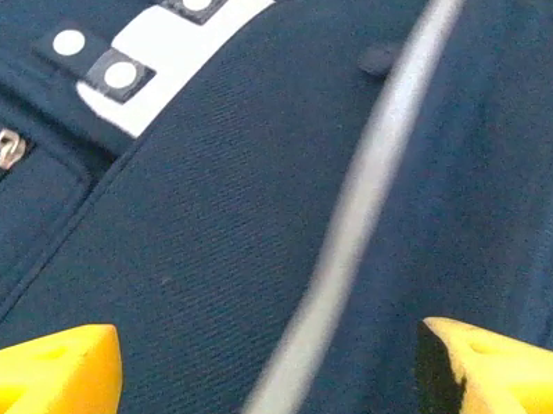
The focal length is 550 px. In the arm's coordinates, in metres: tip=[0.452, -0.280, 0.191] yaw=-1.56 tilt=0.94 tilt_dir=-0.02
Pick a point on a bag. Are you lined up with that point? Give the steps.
Bag: at (22, 175)
Spot straight below the gripper: (256, 380)
Offset right in the picture ≈ -0.097 m
Offset up in the picture ≈ 0.085 m
Picture right, in the arm's axes = (cos(yaw), sin(yaw)) = (cos(-1.56), sin(-1.56)) = (0.011, -1.000)
Picture up, in the arm's axes = (-sin(yaw), cos(yaw)) = (1.000, 0.011)
Move = offset right · picture right + offset up · picture up = -0.097 · (0.011, -1.000) + 0.085 · (1.000, 0.011) = (0.084, 0.098) m
Target = tip + move = (0.452, -0.280) + (0.084, 0.098) = (0.536, -0.182) m
Distance to move = √(0.084² + 0.098²) = 0.129 m
Lined up (within 0.02 m)? 0.129 ≥ 0.02, so no
